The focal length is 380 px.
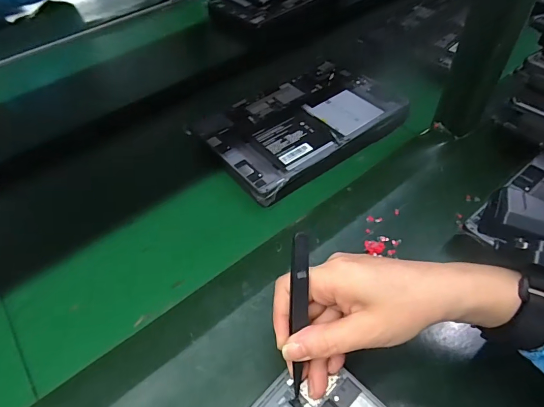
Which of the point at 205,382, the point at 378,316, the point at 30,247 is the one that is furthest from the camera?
the point at 30,247

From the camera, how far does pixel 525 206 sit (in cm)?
23.7

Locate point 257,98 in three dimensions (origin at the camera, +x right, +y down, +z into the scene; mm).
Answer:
(-21, -149, 534)

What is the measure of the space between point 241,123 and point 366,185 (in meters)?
0.18

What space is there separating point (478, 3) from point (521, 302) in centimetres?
30.4

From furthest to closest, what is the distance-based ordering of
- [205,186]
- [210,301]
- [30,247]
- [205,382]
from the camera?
1. [30,247]
2. [205,186]
3. [210,301]
4. [205,382]

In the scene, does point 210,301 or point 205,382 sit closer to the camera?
point 205,382

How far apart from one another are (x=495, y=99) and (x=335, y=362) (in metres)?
0.38

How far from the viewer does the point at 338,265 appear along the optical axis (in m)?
0.23

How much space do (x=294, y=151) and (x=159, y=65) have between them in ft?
2.19

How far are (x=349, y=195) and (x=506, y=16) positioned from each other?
0.744 feet

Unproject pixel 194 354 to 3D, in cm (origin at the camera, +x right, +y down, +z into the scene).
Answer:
(-6.7, 13.0, 32.6)

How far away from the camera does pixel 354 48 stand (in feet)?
2.01

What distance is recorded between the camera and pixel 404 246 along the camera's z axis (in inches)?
15.46

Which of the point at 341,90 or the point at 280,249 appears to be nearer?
the point at 280,249

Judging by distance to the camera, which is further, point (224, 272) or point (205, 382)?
point (224, 272)

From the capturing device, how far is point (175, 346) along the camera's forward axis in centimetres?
33.0

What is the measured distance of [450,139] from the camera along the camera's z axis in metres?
0.48

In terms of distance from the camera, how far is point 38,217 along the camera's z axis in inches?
20.95

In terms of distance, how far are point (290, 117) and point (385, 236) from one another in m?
0.21

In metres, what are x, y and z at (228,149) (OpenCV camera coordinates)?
(-0.053, -0.067, 0.467)

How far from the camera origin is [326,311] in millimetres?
257

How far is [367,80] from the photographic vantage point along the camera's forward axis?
55.5 cm
